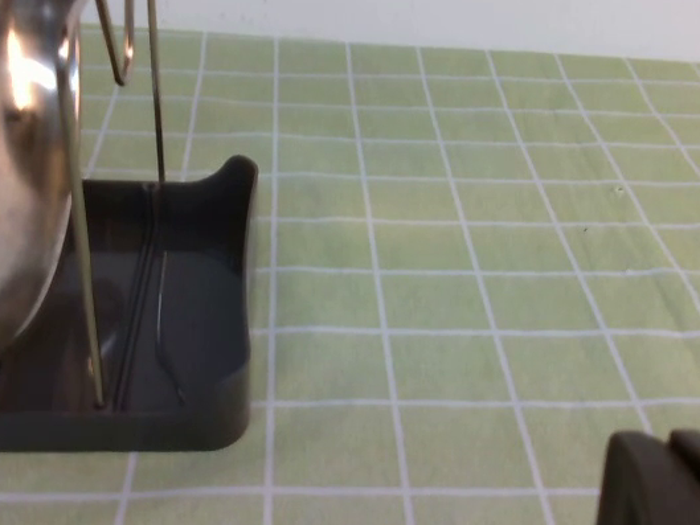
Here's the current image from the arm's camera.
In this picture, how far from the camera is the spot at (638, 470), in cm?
10.1 centimeters
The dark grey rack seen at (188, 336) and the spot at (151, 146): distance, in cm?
14.5 centimeters
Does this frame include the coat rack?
no
